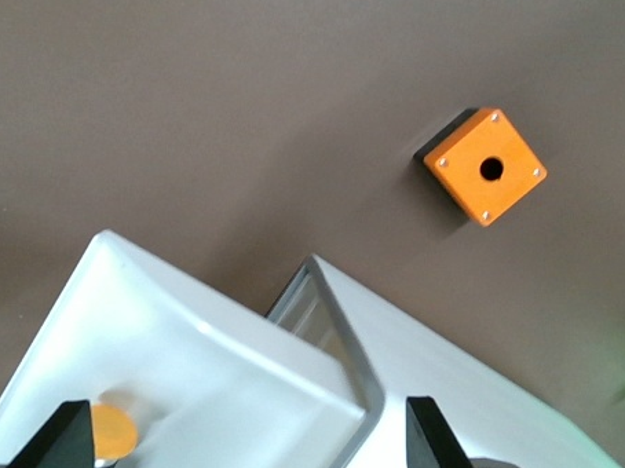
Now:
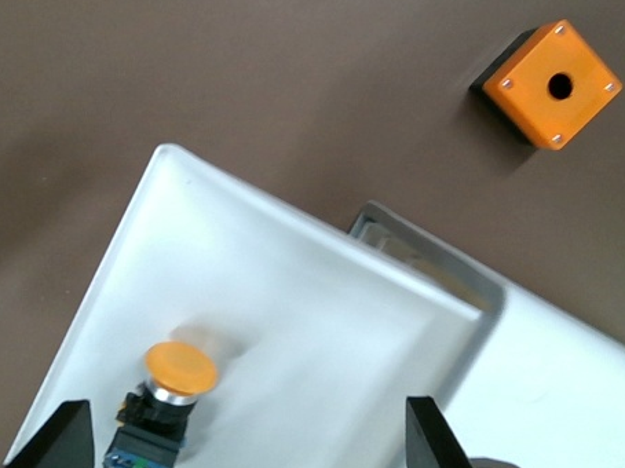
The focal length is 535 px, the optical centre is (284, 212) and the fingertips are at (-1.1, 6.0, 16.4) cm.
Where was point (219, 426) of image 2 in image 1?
out of view
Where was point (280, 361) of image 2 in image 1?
[198, 424]
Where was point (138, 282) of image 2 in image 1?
[72, 351]
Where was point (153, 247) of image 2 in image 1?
[87, 320]
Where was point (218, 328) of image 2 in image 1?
[144, 392]
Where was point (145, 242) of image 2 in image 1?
[79, 317]
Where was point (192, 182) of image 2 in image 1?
[126, 266]
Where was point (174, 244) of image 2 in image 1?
[106, 319]
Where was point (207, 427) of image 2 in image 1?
out of view
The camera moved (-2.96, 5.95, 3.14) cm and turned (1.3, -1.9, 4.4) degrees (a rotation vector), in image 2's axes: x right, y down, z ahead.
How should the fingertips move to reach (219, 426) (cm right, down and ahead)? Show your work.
Same point in image 1: out of view, so can't triangulate
Depth ≈ 30.1 cm
Right of the camera = (x − centre x) × depth ÷ focal length = (219 − 284) × 30.1 ÷ 535 = -3.7 cm
Down from the camera = (y − centre y) × depth ÷ focal length = (426 − 212) × 30.1 ÷ 535 = 12.0 cm
Offset = (right, down, depth) − fingertips = (-3.7, 12.0, 30.1) − (-1.1, 6.0, 16.4) = (-2.6, 6.0, 13.7) cm
Would closing now pinch that exact spot? no
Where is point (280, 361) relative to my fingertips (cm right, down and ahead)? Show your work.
Same point in image 1: (198, 424)
Lens distortion: small
Without the rotation = (198, 424) rotated by (-1.3, 1.9, -4.4) degrees = (232, 443)
Parallax in y = 443 − 361 = 82 px
Pixels from centre = 443 − 212 = 231 px
Depth = (focal length × move down − pixels from centre × move ahead) ÷ parallax = (535 × 5.95 − 231 × 3.14) ÷ 82 = (3183.25 − 725.34) ÷ 82 = 2457.91 ÷ 82 = 30.0 cm
Right of the camera = (x − centre x) × depth ÷ focal length = (280 − 284) × 30.0 ÷ 535 = -0.2 cm
Down from the camera = (y − centre y) × depth ÷ focal length = (361 − 212) × 30.0 ÷ 535 = 8.4 cm
Offset = (right, down, depth) − fingertips = (-0.2, 8.4, 30.0) − (-1.1, 6.0, 16.4) = (0.9, 2.4, 13.6) cm
Would closing now pinch that exact spot? no
